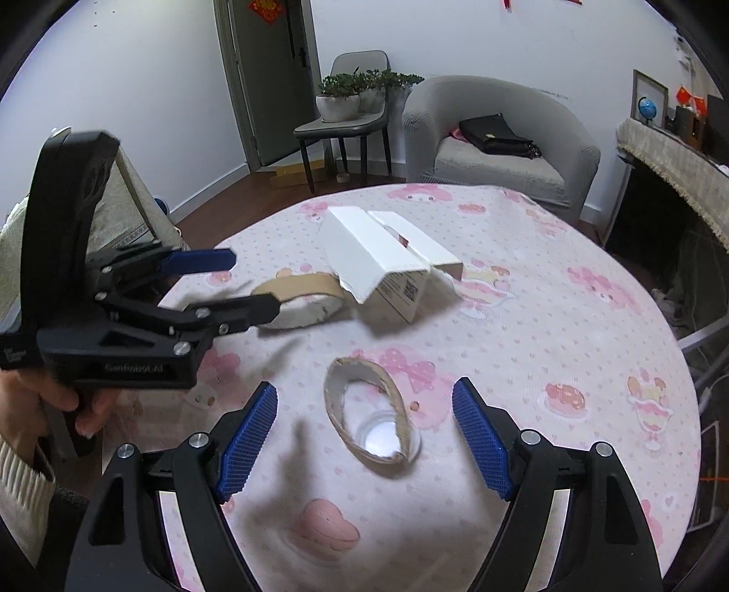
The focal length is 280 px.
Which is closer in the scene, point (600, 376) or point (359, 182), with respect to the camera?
point (600, 376)

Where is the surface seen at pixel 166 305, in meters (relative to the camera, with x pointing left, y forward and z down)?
(0.185, 0.214, -0.002)

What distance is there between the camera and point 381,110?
1187 mm

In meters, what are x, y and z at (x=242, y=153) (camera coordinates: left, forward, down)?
(1.031, 1.948, -1.303)

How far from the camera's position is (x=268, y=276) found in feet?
0.736

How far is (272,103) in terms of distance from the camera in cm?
188.5

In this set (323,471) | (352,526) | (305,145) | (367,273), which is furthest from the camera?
(305,145)

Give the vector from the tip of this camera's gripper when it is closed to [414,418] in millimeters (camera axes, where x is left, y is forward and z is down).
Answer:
(-25, 6, 21)

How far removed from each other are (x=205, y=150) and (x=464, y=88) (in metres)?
1.809

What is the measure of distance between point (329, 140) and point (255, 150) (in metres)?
0.841

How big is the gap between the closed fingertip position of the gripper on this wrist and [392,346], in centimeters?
4.3

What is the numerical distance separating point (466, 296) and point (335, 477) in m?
0.143

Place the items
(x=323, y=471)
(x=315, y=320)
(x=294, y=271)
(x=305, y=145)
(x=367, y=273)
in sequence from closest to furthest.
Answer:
(x=323, y=471) → (x=367, y=273) → (x=315, y=320) → (x=294, y=271) → (x=305, y=145)

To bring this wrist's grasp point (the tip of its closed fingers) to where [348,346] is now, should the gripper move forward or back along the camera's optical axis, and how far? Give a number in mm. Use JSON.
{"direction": "forward", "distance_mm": 41}

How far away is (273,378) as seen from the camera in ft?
0.520

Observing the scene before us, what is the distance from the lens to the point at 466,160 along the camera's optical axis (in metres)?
0.816

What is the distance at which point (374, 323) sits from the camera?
0.180 m

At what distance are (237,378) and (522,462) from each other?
0.523 feet

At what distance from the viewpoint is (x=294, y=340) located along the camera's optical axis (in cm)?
17.7

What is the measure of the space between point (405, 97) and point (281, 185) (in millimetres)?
990

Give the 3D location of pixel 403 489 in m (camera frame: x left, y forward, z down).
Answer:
(-0.018, 0.111, 0.086)

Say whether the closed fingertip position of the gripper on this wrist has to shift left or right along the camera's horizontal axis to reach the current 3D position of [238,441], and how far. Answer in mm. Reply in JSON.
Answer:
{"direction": "left", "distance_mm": 42}

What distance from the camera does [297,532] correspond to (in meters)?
0.098

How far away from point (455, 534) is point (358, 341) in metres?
0.124

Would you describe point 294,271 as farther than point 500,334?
Yes

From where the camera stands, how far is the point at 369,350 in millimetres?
166

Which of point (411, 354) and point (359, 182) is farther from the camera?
point (359, 182)
